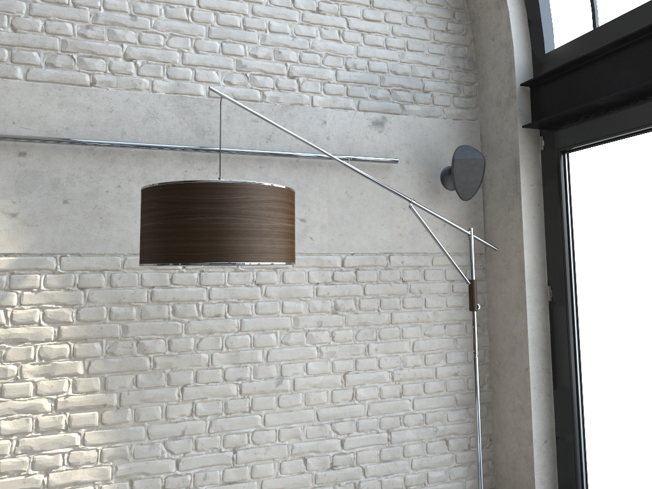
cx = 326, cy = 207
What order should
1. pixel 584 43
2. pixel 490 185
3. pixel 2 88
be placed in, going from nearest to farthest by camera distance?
pixel 2 88 < pixel 584 43 < pixel 490 185

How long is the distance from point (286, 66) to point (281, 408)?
176 centimetres

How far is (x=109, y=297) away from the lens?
8.49ft

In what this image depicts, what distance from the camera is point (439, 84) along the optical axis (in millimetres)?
3311

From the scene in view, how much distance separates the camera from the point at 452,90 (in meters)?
3.34

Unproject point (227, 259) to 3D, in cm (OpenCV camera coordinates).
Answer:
(-31, 16, 179)

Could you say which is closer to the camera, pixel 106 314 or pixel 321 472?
pixel 106 314

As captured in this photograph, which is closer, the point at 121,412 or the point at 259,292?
the point at 121,412

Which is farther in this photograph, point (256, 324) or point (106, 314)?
point (256, 324)

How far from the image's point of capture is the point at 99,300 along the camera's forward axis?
2571 mm

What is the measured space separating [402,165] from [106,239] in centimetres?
160

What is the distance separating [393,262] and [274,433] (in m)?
1.07

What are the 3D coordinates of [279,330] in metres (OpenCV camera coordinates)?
(-0.23, 0.62, 2.85)

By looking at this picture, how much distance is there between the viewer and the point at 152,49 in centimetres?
277

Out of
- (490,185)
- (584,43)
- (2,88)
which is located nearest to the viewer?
(2,88)

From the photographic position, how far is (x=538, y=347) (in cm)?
295

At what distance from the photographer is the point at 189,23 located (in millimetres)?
2844

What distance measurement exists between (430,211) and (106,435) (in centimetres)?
180

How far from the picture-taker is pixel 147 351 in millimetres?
2616

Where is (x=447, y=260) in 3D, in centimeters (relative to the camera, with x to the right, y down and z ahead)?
(69, 30, 321)

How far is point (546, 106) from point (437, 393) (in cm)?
166

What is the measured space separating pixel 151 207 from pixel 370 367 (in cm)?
161

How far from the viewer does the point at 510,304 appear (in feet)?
10.1
